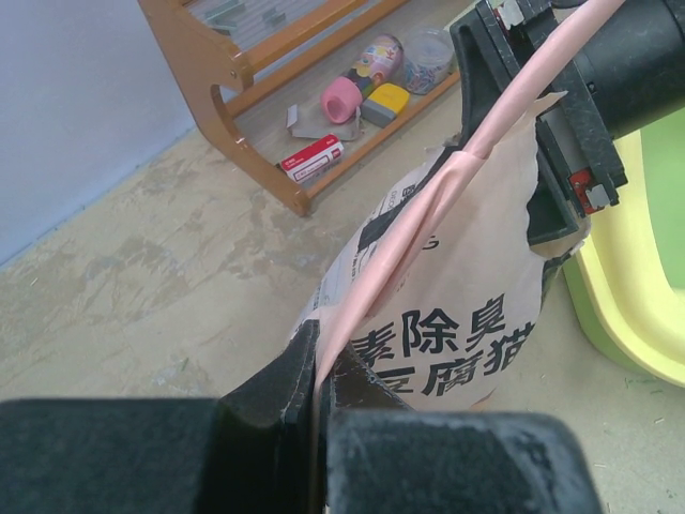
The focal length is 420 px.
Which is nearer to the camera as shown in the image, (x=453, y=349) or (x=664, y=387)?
(x=453, y=349)

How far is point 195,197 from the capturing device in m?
0.467

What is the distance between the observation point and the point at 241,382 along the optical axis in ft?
1.186

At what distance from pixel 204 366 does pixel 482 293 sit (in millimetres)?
291

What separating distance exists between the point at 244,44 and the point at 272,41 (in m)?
0.025

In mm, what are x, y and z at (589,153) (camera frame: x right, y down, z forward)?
(94, -42, 161)

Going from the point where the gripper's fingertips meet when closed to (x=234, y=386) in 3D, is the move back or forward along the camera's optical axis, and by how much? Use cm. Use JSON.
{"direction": "forward", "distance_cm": 21.2}

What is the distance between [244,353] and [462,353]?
25.1 cm

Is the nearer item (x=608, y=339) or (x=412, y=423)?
(x=412, y=423)

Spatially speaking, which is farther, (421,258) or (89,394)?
(89,394)

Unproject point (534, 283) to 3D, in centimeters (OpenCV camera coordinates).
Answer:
(7.7, 0.9, 17.0)

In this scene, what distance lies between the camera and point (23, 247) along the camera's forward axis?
44.8cm

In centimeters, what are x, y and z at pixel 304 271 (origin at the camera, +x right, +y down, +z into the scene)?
(-4.3, 1.1, 41.2)

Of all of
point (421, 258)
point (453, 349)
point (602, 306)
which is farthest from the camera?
point (602, 306)

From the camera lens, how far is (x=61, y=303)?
411 mm

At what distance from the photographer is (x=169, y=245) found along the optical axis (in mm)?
436

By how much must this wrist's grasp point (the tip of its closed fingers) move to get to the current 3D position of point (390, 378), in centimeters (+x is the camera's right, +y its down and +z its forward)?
(2.5, 2.3, 1.9)

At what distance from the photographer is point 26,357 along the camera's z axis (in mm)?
385

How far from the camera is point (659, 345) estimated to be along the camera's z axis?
0.270 meters

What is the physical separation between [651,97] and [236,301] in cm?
34.5

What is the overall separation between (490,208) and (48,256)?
1.558 feet

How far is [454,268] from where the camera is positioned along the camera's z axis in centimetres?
14.7

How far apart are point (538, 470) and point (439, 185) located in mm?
84

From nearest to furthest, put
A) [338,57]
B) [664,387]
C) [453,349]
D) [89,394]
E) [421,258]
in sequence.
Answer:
[421,258] → [453,349] → [664,387] → [89,394] → [338,57]

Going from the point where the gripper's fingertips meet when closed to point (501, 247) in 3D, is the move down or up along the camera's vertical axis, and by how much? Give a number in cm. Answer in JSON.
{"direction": "up", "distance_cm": 2.9}

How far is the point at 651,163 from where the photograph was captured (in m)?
0.447

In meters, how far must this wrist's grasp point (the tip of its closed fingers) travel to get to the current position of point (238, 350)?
0.252
